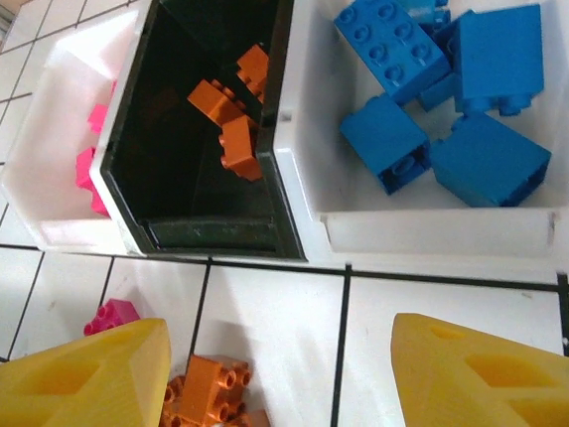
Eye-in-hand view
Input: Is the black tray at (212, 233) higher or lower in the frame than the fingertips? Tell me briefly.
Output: The black tray at (212, 233) is higher in the frame.
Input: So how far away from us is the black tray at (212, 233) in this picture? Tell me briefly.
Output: Maybe 9.0 inches.
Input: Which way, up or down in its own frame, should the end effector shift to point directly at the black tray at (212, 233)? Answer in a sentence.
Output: Move down.
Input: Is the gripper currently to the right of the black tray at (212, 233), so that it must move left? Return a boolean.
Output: true
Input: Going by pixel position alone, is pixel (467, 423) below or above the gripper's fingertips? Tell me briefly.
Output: In the camera image, pixel (467, 423) is below the gripper's fingertips.
